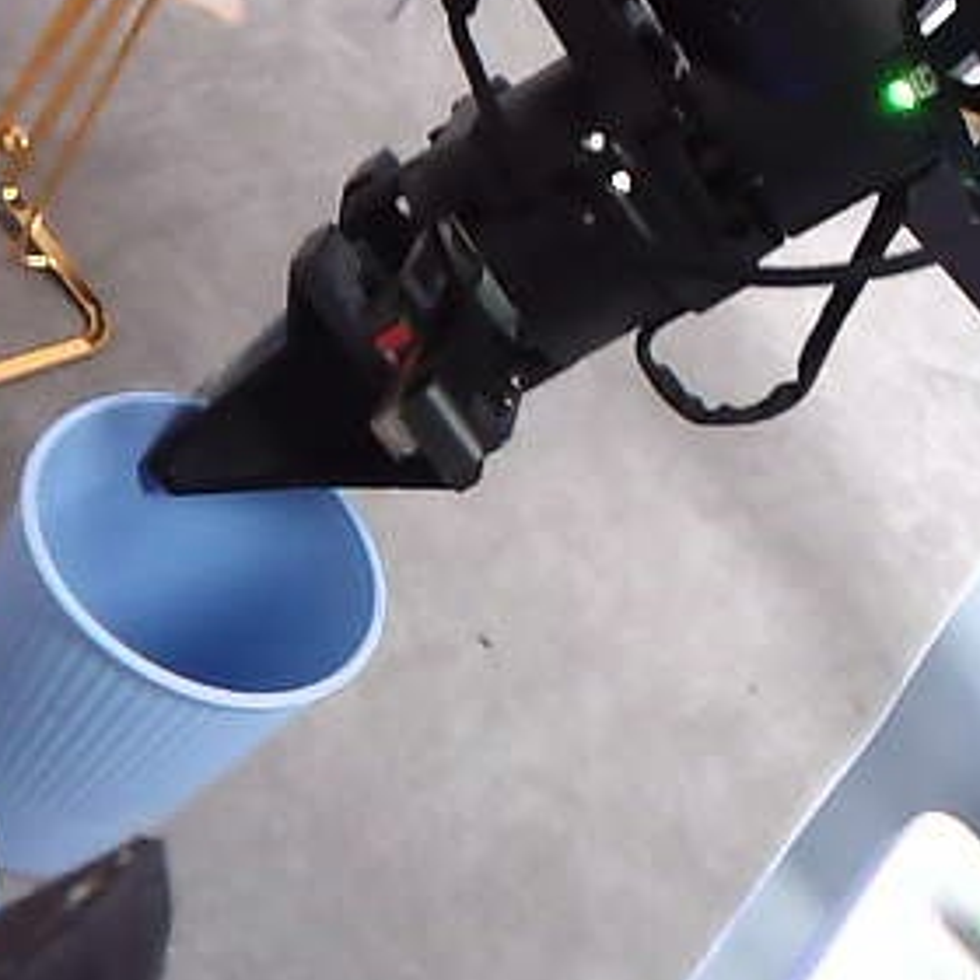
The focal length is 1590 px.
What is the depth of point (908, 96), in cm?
32.0
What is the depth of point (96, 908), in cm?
11.6
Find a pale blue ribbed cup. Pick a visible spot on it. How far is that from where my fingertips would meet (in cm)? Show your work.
Where the fingertips would meet: at (703, 883), depth ≈ 13.3 cm
Pale blue ribbed cup: at (145, 698), depth ≈ 33.5 cm
Ahead = object depth − fingertip depth = 33.5 − 13.3 = 20.2 cm
Right of the fingertips ≈ -11.8 cm
Down from the fingertips ≈ 0.2 cm
Total distance = √(ahead² + right² + down²) = √(20.2² + (-11.8)² + 0.2²) = 23.4 cm
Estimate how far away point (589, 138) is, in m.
0.33
